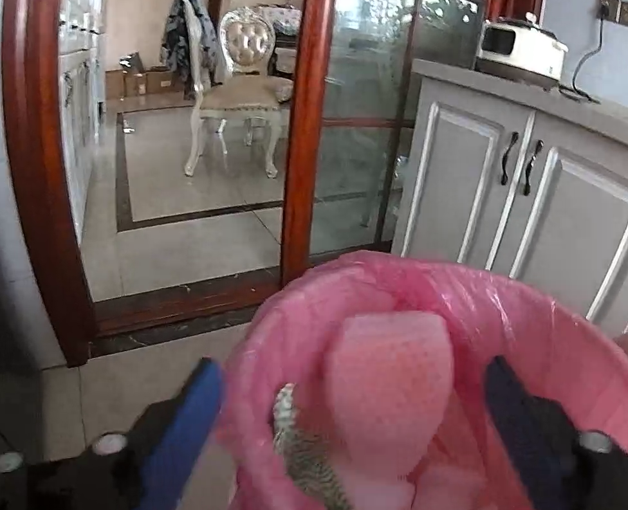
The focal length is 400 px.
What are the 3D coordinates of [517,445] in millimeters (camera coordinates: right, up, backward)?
(46, -44, -76)

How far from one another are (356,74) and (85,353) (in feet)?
3.748

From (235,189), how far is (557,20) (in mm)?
1753

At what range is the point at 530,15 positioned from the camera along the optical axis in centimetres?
84.4

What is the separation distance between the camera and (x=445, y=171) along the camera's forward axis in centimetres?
98.8

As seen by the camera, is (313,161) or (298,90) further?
(313,161)

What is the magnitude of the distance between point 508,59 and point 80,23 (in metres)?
1.741

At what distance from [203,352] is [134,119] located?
10.874 feet

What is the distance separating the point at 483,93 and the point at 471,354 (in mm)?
753

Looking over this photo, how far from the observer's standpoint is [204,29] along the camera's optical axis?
191.5 centimetres

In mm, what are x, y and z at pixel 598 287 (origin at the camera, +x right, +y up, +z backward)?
(562, -63, -641)

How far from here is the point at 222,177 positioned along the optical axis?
7.415ft

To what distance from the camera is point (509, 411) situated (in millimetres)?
82

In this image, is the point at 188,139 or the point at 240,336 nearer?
the point at 240,336

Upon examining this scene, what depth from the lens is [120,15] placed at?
386.3 centimetres

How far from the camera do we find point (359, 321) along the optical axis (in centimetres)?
26.8

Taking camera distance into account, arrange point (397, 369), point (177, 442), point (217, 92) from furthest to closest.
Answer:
point (217, 92) > point (397, 369) > point (177, 442)

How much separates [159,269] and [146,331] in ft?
1.136

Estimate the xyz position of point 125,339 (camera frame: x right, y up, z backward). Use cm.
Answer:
(-57.5, -25.1, -108.6)

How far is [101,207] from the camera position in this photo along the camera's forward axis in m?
1.831

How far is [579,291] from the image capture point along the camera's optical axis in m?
0.685

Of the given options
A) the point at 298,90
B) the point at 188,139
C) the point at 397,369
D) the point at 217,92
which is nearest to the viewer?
the point at 397,369
